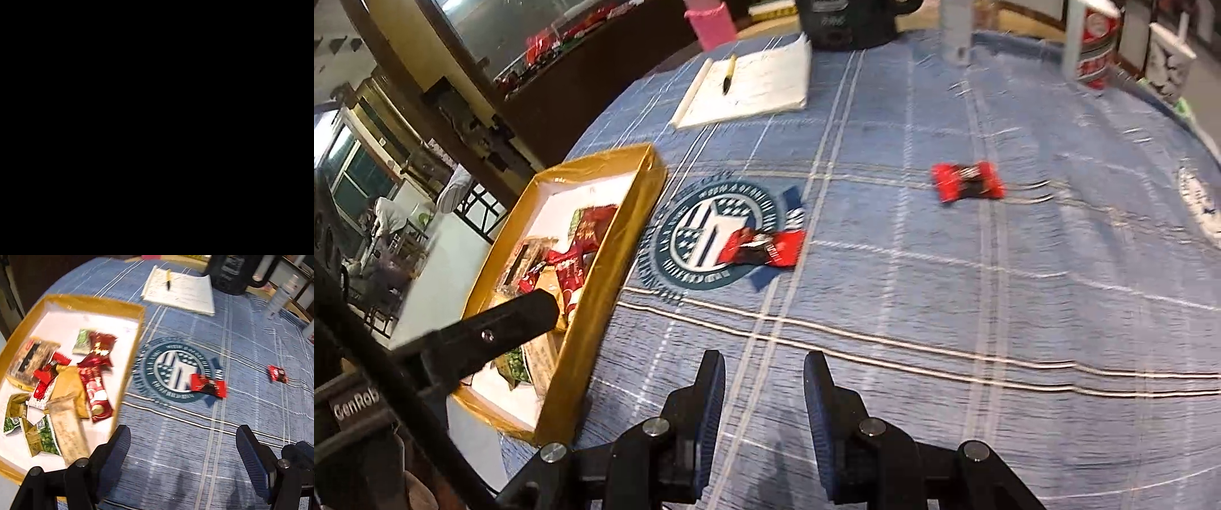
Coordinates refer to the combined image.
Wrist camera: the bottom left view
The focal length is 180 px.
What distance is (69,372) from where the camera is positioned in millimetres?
230

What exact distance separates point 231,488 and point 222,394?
152mm

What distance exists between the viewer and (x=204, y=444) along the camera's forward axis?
0.770 ft

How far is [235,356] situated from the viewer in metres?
0.330

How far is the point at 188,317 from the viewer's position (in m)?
0.365

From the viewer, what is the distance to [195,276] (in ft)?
1.579

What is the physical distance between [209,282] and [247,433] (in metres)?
0.474

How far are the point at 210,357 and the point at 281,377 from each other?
0.554 ft

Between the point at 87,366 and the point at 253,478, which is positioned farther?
the point at 87,366

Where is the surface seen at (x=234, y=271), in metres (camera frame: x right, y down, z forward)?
(0.207, -0.319, 0.397)

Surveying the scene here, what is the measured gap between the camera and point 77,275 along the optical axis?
45.0 cm

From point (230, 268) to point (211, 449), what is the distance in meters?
0.470

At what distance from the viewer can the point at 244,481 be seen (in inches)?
8.29

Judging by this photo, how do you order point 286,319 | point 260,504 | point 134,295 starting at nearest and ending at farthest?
point 260,504 → point 134,295 → point 286,319

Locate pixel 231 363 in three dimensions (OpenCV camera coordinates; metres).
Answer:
(0.144, -0.038, 0.320)

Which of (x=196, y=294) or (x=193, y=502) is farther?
(x=196, y=294)

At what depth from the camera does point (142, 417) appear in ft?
0.799

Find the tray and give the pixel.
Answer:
[132,342]
